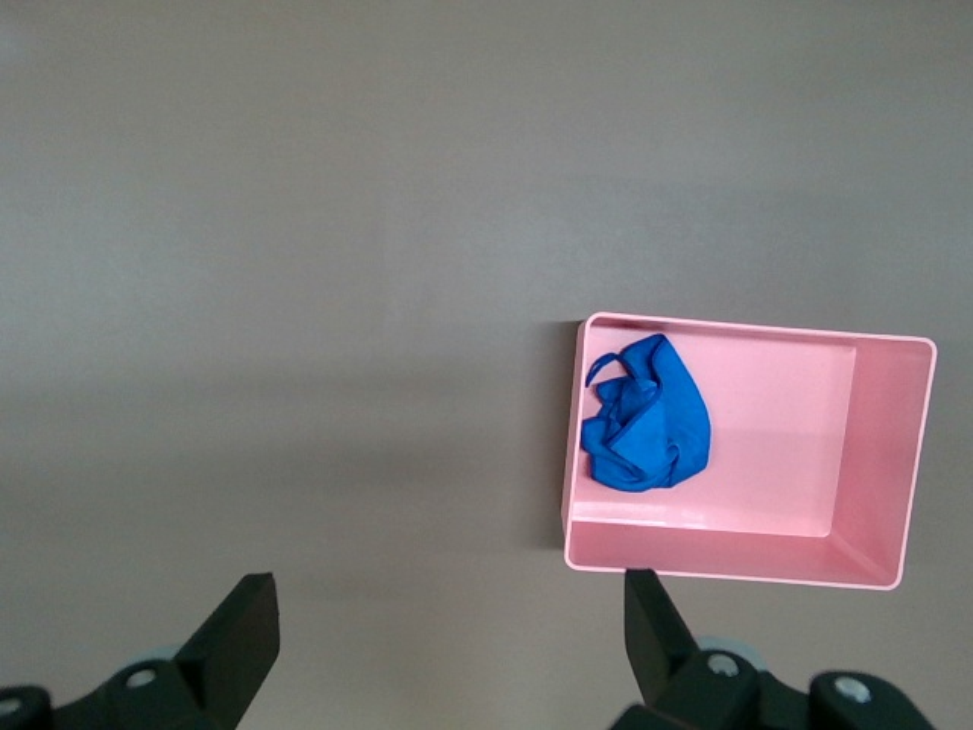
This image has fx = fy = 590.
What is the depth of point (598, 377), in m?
0.629
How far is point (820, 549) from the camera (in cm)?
62.2
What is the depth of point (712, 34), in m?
0.589
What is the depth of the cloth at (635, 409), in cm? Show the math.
Physical size ≈ 15.1 cm
Edges: (612, 353), (667, 487)
Apparent size = sqrt((667 - 612)^2 + (487 - 353)^2) = 145 px
Distance = focal length * physical size / apparent size = 590 * 15.1 / 145 = 61.4 cm
